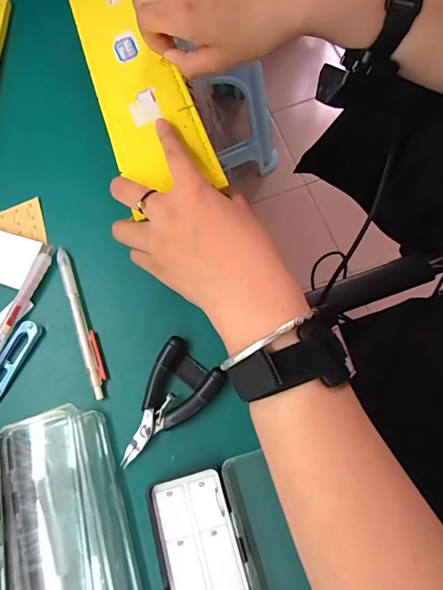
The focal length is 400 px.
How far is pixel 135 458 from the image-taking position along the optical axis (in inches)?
11.94

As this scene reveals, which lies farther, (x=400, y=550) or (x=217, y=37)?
(x=217, y=37)

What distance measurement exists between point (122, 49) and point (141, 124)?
3.83 inches

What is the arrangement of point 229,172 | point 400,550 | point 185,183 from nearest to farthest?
point 400,550
point 185,183
point 229,172

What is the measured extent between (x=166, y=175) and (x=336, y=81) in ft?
0.522

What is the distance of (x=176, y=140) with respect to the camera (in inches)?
12.19

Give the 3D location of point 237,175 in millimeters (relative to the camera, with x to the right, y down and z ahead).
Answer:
(48, -391, 1249)

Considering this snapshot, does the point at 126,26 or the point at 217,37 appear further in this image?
the point at 126,26

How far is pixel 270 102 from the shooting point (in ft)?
4.356

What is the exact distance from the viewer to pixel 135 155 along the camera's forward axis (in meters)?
0.324

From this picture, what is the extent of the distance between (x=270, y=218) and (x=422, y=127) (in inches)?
28.97

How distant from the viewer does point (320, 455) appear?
21.3cm

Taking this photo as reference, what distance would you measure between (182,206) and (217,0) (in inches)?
6.36

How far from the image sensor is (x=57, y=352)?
1.106ft

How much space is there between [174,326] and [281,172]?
1.047 metres

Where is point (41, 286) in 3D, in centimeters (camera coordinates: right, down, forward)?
(-16.7, -1.0, 35.3)

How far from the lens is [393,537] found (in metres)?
0.196

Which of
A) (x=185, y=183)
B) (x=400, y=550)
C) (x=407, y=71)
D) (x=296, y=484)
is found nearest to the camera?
(x=400, y=550)

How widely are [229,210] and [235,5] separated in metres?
0.159

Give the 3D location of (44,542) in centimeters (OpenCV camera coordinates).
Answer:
(-12.5, 17.1, 28.6)

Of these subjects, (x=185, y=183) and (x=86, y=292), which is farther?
(x=86, y=292)

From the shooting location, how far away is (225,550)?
0.282m

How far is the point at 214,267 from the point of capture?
25.5 cm
